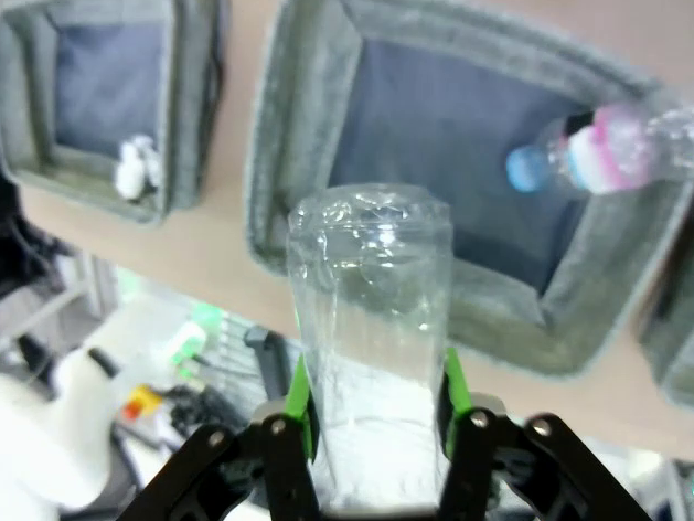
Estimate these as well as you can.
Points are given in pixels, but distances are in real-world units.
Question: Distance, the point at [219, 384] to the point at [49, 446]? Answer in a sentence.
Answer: The distance of the point at [219, 384] from the point at [49, 446] is about 36.3 centimeters.

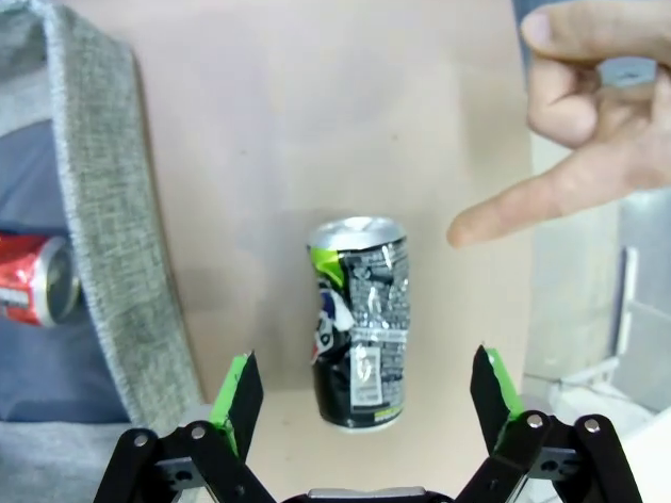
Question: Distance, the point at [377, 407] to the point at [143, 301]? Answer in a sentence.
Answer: The distance of the point at [377, 407] from the point at [143, 301] is about 13.1 centimeters.

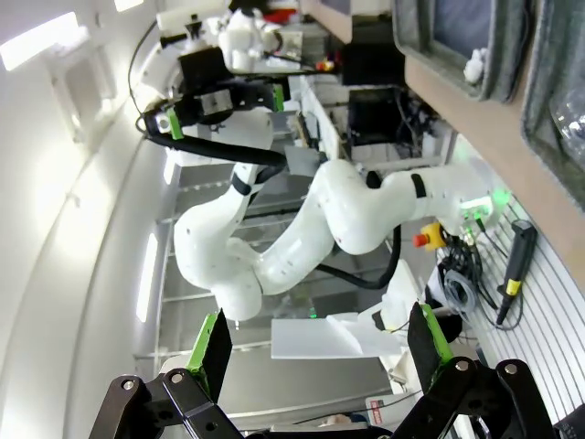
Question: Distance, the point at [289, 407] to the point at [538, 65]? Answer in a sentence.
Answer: The distance of the point at [289, 407] from the point at [538, 65] is about 268.6 centimeters.

